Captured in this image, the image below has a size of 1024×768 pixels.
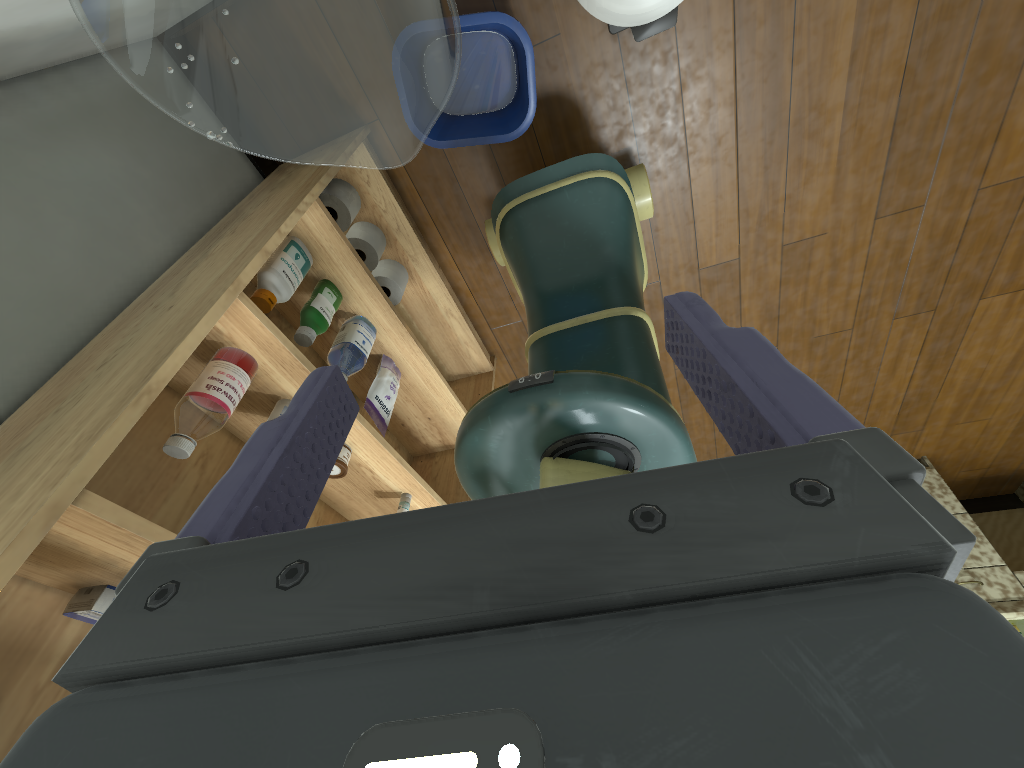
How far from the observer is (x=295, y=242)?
941 mm

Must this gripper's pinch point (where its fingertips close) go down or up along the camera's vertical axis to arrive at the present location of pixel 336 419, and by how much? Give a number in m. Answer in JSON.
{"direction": "down", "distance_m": 0.021}

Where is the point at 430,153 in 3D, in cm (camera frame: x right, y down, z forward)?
(-22.7, -64.2, 122.7)

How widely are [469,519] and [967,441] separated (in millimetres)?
2920

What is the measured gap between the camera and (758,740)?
3.7 centimetres

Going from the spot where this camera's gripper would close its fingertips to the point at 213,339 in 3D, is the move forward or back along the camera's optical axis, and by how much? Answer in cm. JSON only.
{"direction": "forward", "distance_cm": 56.9}

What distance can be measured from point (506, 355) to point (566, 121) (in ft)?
2.79

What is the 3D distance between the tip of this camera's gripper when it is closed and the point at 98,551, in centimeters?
62.0

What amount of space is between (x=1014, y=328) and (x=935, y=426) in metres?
0.57

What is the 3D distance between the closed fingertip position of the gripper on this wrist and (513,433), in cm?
43.5

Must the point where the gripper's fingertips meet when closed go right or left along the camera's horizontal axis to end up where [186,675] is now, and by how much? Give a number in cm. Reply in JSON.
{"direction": "left", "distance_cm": 3.7}

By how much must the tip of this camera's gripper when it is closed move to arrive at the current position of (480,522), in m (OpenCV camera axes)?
(-0.001, 0.030, -0.089)

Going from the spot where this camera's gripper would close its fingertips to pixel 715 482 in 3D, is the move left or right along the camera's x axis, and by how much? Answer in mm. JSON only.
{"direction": "right", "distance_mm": 32}

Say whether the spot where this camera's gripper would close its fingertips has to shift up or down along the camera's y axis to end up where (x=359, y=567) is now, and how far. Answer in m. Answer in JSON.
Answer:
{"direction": "down", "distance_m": 0.035}

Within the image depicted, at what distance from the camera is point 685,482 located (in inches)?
2.42

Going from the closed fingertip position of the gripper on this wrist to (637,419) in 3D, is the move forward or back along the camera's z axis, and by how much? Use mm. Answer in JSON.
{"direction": "forward", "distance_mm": 402}

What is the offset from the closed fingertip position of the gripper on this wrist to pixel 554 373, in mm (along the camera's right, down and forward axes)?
(58, -4, 412)

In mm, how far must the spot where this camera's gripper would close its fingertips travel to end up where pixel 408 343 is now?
1053

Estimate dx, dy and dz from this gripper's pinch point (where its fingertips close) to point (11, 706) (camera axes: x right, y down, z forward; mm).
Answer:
(-611, 406, 389)

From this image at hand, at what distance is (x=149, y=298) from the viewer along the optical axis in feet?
2.53
